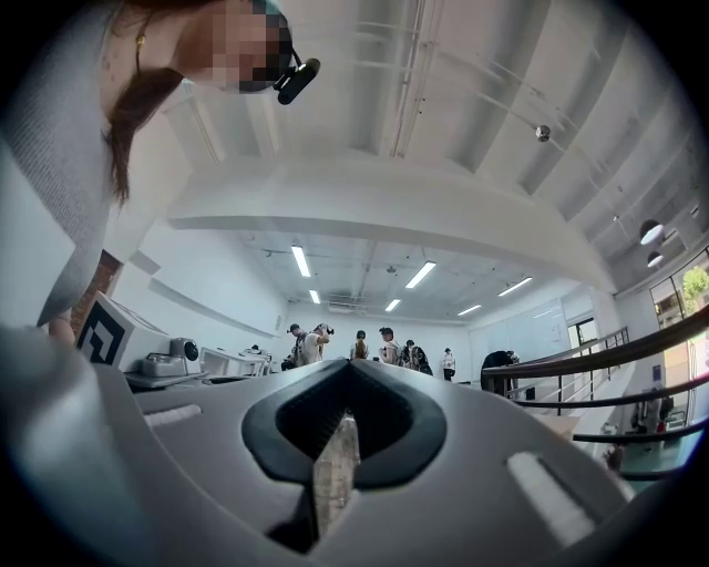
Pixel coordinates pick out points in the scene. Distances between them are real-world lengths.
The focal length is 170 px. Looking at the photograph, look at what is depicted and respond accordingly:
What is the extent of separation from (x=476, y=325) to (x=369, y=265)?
166.48 inches

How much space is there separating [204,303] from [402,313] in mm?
5268

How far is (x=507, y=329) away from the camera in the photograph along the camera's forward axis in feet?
11.637

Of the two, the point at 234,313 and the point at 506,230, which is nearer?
the point at 506,230

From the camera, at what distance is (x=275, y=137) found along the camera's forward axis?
4.765 ft

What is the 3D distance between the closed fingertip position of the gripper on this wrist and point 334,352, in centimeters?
531.6

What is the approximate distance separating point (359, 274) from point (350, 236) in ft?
9.816

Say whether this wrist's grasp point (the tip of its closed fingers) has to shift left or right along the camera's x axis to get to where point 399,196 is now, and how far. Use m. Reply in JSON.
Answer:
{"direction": "right", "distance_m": 0.421}

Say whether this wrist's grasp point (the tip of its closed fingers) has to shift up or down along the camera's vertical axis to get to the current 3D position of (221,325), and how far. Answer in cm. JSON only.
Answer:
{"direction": "down", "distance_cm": 88.7}

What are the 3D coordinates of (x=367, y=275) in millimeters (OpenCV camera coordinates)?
(336, -100, 4471)

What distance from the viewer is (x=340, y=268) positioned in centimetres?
421.8

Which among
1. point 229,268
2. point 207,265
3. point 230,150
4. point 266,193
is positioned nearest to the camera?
point 266,193

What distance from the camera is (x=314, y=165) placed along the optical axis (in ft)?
5.040

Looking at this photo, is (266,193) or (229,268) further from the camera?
(229,268)

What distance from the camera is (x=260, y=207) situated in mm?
1279

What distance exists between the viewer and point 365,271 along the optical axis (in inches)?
168.57

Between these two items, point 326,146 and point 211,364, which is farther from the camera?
point 211,364

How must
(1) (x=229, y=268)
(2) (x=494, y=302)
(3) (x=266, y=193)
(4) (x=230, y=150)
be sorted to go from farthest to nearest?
1. (2) (x=494, y=302)
2. (1) (x=229, y=268)
3. (4) (x=230, y=150)
4. (3) (x=266, y=193)

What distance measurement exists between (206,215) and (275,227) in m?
0.742

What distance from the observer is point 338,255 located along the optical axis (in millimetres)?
3754

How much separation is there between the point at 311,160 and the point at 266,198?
715 millimetres

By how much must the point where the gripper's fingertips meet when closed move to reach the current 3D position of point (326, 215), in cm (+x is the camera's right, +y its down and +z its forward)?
(-22.1, -56.2, 117.0)

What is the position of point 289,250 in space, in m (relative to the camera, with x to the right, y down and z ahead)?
(-1.440, -0.623, 3.530)

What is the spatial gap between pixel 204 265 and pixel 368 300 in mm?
4551

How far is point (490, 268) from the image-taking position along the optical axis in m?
3.784

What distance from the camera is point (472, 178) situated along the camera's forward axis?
1.744m

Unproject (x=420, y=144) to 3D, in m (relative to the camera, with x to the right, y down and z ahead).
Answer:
(0.814, -1.670, 1.663)
